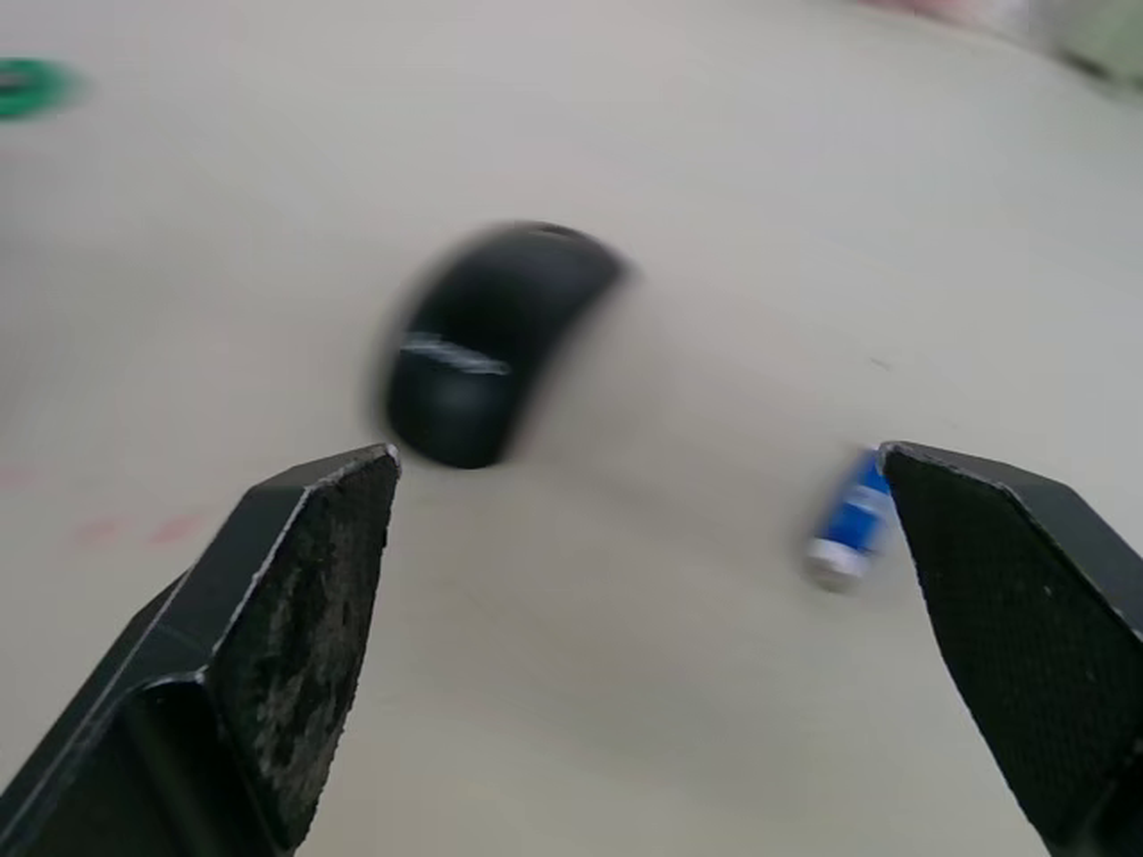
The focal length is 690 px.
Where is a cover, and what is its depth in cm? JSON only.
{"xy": [493, 341], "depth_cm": 21.9}
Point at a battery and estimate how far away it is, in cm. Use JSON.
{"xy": [850, 518], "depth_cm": 20.2}
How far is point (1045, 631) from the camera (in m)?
0.07
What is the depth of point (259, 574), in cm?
6.1
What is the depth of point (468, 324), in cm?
22.3
